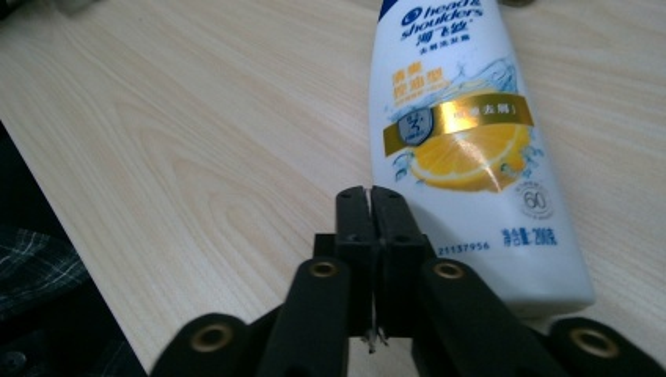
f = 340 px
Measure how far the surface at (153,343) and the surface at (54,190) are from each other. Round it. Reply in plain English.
13cm or so.
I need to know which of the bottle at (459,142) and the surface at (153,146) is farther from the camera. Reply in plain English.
That would be the surface at (153,146).
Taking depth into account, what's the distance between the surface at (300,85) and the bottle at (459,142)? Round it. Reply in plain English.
The distance is about 11cm.
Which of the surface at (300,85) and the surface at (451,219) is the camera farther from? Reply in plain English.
It would be the surface at (300,85).
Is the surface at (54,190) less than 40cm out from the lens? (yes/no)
yes
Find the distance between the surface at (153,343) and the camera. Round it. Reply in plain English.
I'd estimate 15cm.
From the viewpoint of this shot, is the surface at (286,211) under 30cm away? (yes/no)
yes
